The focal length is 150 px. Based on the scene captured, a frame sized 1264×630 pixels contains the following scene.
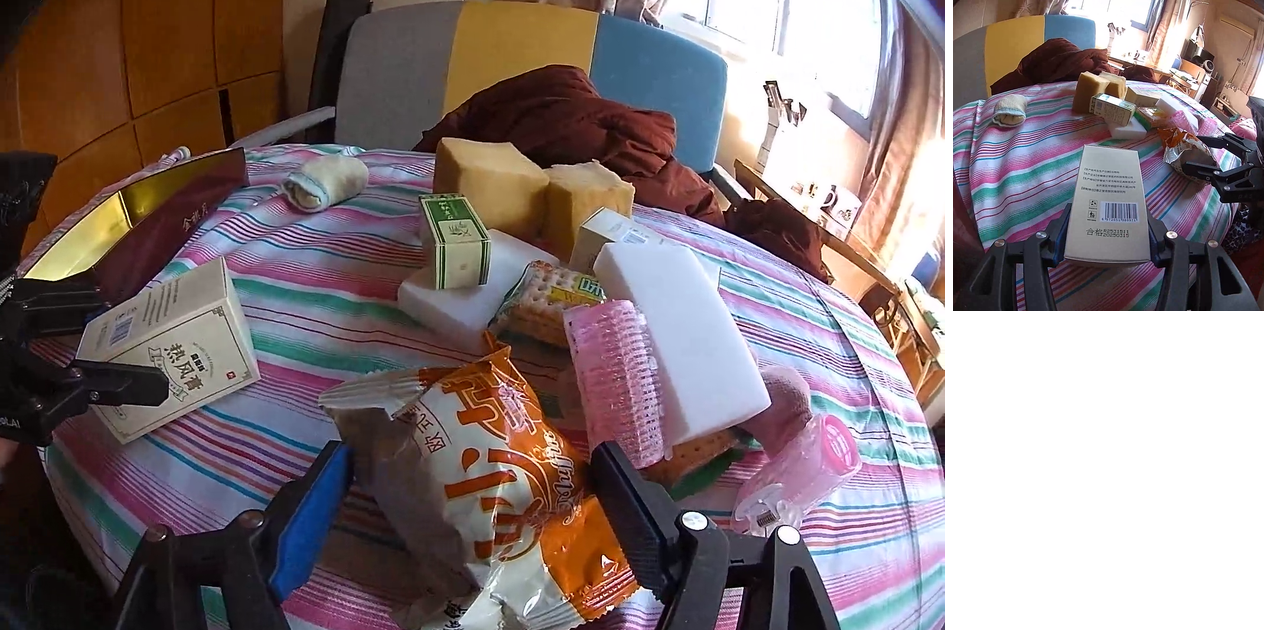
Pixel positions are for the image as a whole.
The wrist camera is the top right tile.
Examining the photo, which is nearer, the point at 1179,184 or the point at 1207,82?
the point at 1179,184

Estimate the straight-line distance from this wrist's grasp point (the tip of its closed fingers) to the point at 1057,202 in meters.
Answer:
0.05

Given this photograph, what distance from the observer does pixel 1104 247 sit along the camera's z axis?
7.1cm

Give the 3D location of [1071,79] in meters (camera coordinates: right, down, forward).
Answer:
(-0.115, -0.243, 0.415)

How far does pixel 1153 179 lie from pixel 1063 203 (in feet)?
0.39

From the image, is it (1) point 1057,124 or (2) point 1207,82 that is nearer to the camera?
(1) point 1057,124

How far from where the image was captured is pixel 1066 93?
343 millimetres

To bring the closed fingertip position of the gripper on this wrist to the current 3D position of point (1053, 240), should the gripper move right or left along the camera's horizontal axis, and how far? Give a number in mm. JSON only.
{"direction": "left", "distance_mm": 27}

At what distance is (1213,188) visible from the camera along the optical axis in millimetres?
200

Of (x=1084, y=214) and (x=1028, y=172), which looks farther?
(x=1028, y=172)

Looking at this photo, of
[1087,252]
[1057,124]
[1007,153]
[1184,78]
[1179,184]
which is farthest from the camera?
[1184,78]

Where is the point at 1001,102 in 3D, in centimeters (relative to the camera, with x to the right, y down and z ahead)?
(-17.9, -9.4, 18.8)

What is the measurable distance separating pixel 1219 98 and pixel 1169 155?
2.84 meters

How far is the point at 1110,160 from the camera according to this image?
0.384ft

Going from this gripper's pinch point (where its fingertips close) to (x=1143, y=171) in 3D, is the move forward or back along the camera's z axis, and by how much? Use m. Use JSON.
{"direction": "forward", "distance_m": 0.069}

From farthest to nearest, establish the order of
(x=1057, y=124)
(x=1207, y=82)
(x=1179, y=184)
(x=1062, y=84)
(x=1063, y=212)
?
1. (x=1207, y=82)
2. (x=1062, y=84)
3. (x=1057, y=124)
4. (x=1179, y=184)
5. (x=1063, y=212)

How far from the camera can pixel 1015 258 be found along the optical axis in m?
0.05

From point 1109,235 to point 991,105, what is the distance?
374 millimetres

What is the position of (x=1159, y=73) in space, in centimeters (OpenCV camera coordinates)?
(42.0, -68.4, 102.9)

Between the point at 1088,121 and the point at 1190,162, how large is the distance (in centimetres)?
18.4

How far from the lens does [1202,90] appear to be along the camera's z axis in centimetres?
182.3

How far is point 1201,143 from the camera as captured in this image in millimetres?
186

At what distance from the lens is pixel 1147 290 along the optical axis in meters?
0.09

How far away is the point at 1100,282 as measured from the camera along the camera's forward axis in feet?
0.29

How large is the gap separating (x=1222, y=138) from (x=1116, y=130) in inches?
7.16

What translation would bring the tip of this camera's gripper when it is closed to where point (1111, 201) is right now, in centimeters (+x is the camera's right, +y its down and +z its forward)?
(0.5, -1.6, -3.6)

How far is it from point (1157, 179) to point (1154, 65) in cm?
173.8
